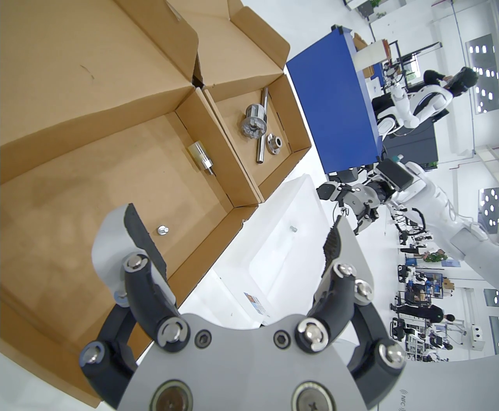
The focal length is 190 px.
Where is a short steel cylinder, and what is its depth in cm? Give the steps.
Position in the image: (200, 157)
Opposite edges: (192, 143), (211, 174)
Size in the image = sqrt((211 - 192)^2 + (174 - 143)^2) = 36 px
Physical size: about 6.0 cm
Distance = focal length * physical size / size in the image = 190 * 6.0 / 36 = 31.7 cm
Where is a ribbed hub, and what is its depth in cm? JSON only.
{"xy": [252, 122], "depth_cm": 39.7}
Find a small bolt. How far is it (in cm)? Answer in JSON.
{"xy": [162, 230], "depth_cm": 25.9}
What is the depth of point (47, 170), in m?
0.185
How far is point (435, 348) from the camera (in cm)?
398.8
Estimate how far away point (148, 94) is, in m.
0.214
